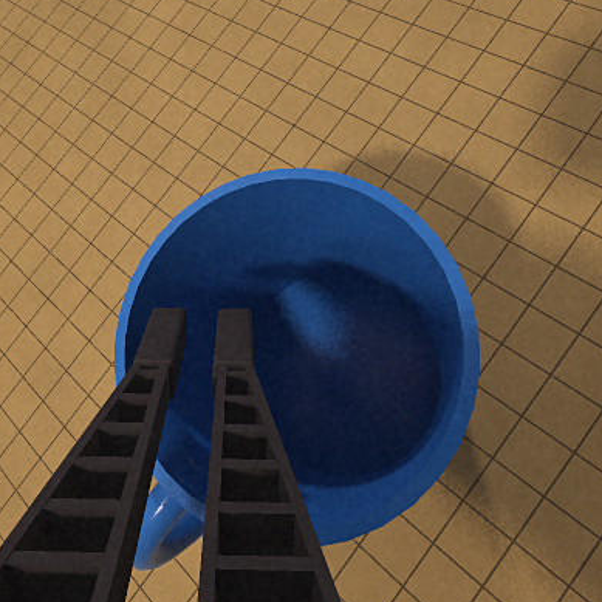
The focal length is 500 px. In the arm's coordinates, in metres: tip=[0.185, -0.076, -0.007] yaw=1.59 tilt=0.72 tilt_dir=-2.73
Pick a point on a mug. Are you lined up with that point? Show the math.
Mug: at (310, 347)
Going straight down, the gripper lands at: (281, 357)
Offset right in the picture ≈ 0.012 m
Offset up in the picture ≈ 0.004 m
Picture right, in the arm's axes = (cos(yaw), sin(yaw)) = (cos(1.59), sin(1.59)) = (-0.019, 1.000)
Picture up, in the arm's axes = (-sin(yaw), cos(yaw)) = (-1.000, -0.019)
Move = offset right * picture right + offset up * picture up = 0.012 * (-0.019, 1.000) + 0.004 * (-1.000, -0.019) = (-0.004, 0.012) m
New position = tip + move = (0.185, -0.076) + (-0.004, 0.012) = (0.181, -0.064) m
Distance to move = sqrt((-0.004)^2 + 0.012^2) = 0.013 m
Lined up (within 0.02 m)? 0.013 < 0.02, so yes
